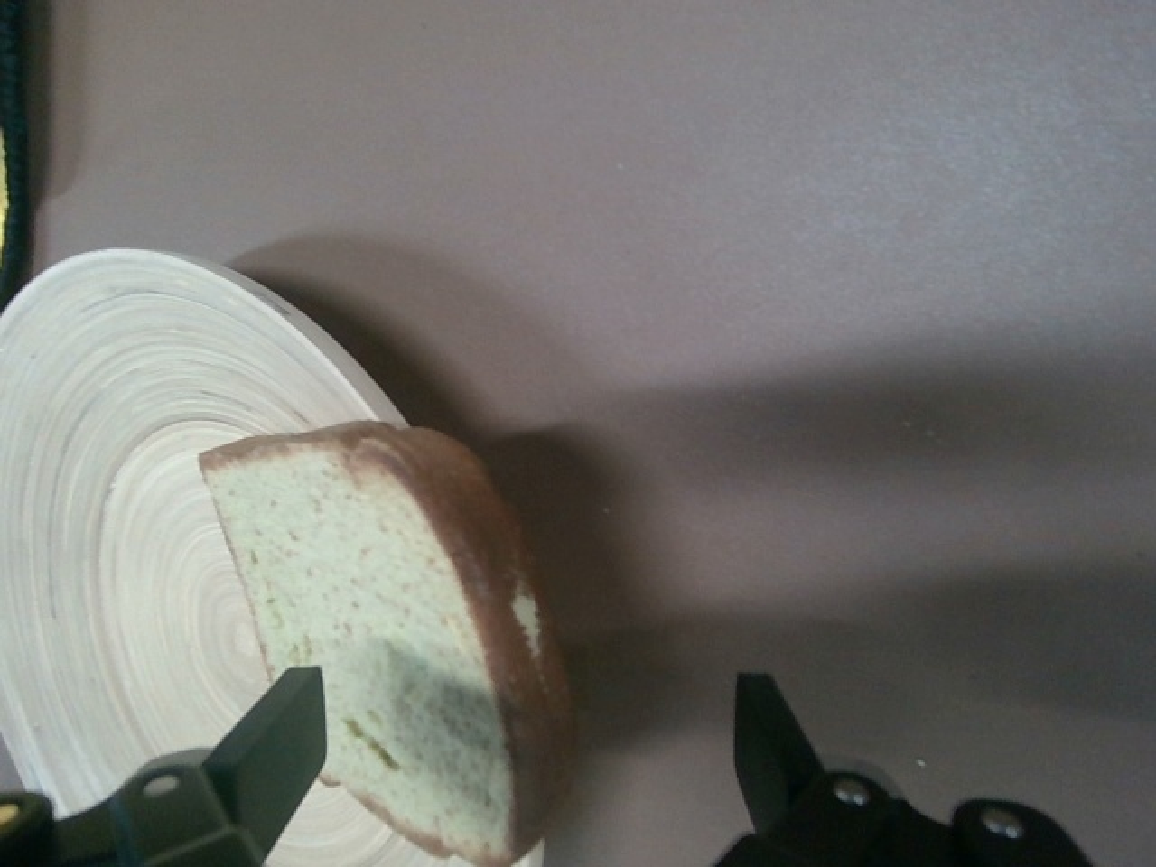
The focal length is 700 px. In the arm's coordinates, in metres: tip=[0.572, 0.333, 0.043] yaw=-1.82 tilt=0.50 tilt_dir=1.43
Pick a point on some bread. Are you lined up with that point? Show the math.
Bread: pixel (383, 560)
Where the gripper would land: (536, 690)
Gap right in the image ≈ -0.032 m
Gap up in the image ≈ 0.031 m
Image right, in the arm's axes = (cos(yaw), sin(yaw)) = (cos(-1.82), sin(-1.82)) = (-0.247, -0.969)
Image up, in the arm's axes = (-sin(yaw), cos(yaw)) = (0.969, -0.247)
Move = gap right · image right + gap up · image up = -0.032 · (-0.247, -0.969) + 0.031 · (0.969, -0.247) = (0.038, 0.023) m
New position = tip + move = (0.572, 0.333) + (0.038, 0.023) = (0.610, 0.356) m
Length of the move = √(0.038² + 0.023²) = 0.044 m
Lined up (within 0.02 m)? 0.044 ≥ 0.02, so no
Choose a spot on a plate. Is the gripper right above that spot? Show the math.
Plate: pixel (147, 360)
Where the gripper would land: (536, 690)
Gap right in the image ≈ -0.173 m
Gap up in the image ≈ 0.074 m
Image right, in the arm's axes = (cos(yaw), sin(yaw)) = (cos(-1.82), sin(-1.82)) = (-0.247, -0.969)
Image up, in the arm's axes = (-sin(yaw), cos(yaw)) = (0.969, -0.247)
Move = gap right · image right + gap up · image up = -0.173 · (-0.247, -0.969) + 0.074 · (0.969, -0.247) = (0.114, 0.149) m
New position = tip + move = (0.572, 0.333) + (0.114, 0.149) = (0.686, 0.482) m
Length of the move = √(0.114² + 0.149²) = 0.188 m
Lined up (within 0.02 m)? 0.188 ≥ 0.02, so no
